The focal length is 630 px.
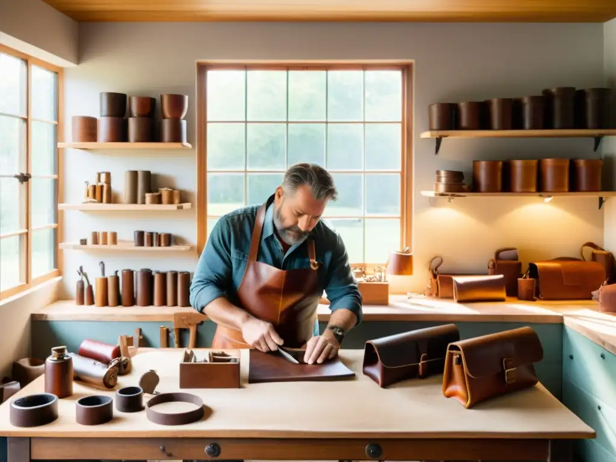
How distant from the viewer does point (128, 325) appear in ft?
14.1

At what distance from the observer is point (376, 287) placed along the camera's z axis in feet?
14.5

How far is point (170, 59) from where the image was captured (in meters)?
4.68

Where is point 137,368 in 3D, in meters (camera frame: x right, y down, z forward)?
(-0.70, 0.57, 2.60)

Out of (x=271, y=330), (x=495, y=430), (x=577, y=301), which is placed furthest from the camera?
(x=577, y=301)

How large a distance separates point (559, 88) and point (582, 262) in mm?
1251

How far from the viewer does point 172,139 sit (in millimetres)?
4453

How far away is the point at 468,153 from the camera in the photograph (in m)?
4.73

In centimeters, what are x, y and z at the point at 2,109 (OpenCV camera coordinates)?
(-188, -75, 390)

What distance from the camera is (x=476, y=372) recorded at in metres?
2.22

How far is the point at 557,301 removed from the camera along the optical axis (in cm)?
451

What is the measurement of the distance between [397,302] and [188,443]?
8.78 feet

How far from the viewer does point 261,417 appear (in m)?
2.08

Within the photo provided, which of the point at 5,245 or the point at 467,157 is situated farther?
the point at 467,157

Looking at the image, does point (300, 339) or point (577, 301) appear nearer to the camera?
point (300, 339)

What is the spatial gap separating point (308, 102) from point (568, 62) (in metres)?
1.95

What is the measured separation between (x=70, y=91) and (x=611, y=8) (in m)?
3.88

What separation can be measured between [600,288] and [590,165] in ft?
2.82

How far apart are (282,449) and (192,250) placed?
288cm

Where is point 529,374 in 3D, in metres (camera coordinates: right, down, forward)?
(0.86, 0.56, 2.45)

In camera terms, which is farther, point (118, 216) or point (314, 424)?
point (118, 216)

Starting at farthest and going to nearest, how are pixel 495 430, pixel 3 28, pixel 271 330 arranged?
pixel 3 28, pixel 271 330, pixel 495 430

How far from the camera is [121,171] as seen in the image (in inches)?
186
